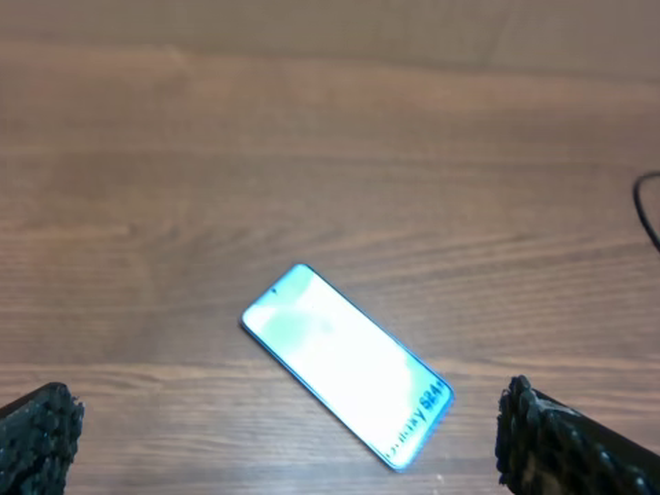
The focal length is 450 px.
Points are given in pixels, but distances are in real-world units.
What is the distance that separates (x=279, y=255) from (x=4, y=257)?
0.224m

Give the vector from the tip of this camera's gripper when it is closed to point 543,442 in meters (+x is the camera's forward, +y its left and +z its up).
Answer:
(-0.011, -0.048, -0.001)

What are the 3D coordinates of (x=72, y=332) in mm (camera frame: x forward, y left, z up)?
(318, 193, -63)

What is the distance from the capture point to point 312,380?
32.6 centimetres

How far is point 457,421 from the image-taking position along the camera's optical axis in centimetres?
33.8

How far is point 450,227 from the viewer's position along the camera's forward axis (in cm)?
43.6

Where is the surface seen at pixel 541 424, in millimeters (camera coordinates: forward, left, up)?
(85, -38, -32)

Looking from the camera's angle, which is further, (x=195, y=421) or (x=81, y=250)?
(x=81, y=250)

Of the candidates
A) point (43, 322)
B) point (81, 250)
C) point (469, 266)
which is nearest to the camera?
point (43, 322)

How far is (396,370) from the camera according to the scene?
0.341 meters

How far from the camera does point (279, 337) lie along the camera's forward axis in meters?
0.338

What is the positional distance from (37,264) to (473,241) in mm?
381

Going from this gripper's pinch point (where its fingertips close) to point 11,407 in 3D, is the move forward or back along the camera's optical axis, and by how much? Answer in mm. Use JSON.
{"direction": "back", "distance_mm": 21}

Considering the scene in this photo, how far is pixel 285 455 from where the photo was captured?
0.303 meters

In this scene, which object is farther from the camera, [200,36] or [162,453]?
[200,36]

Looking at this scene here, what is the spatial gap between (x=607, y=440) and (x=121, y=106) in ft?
1.600

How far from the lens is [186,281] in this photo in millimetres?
357

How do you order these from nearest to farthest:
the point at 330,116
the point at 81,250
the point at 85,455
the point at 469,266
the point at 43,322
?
the point at 85,455 → the point at 43,322 → the point at 81,250 → the point at 469,266 → the point at 330,116

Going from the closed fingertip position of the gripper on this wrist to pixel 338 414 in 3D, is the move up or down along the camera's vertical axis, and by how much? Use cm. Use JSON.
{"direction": "down", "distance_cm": 8.4}

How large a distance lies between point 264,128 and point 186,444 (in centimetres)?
31.0

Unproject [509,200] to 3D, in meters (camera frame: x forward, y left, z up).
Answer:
(0.468, -0.180, 0.048)

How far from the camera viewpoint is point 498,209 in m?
0.458

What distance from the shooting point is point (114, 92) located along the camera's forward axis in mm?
455

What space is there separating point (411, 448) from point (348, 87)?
0.387 meters

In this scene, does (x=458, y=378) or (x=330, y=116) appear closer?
(x=458, y=378)

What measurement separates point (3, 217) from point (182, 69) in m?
0.247

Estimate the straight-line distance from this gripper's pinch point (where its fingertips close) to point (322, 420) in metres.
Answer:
0.242
